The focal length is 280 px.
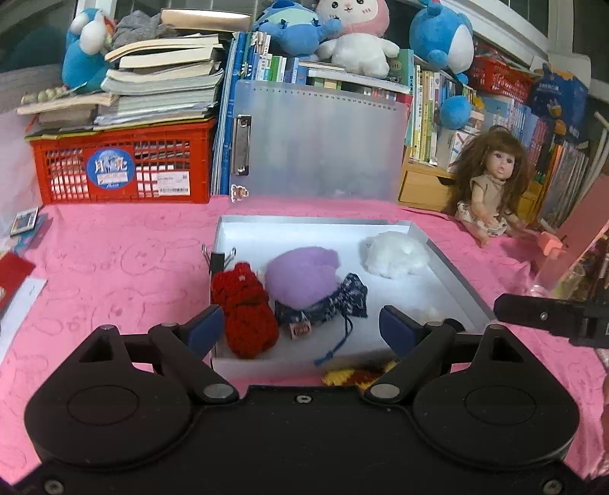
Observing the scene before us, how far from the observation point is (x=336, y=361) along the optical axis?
0.215m

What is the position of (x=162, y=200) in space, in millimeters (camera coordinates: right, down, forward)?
(-252, -70, 463)

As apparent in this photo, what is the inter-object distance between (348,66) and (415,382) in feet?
1.810

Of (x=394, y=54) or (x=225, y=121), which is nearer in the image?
(x=225, y=121)

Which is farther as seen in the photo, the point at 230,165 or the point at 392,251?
the point at 230,165

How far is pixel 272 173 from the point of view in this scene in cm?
47.6

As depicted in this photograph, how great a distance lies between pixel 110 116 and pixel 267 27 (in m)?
0.307

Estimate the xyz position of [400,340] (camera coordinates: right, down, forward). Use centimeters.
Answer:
(4.1, 4.3, 11.0)

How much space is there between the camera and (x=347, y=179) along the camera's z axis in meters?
0.518

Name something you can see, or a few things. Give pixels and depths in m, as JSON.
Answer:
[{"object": "navy drawstring pouch", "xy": [343, 301], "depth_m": 0.270}, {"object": "pink rabbit-print cloth", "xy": [114, 263], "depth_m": 0.306}]

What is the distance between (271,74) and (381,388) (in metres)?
0.486

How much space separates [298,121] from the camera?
0.450m

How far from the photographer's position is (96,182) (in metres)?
0.417

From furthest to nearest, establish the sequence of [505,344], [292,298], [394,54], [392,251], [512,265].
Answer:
[394,54]
[512,265]
[392,251]
[292,298]
[505,344]

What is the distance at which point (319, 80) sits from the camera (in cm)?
45.7

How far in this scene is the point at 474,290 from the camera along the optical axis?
0.302 metres

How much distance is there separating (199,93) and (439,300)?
456 mm

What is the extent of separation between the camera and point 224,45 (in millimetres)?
377
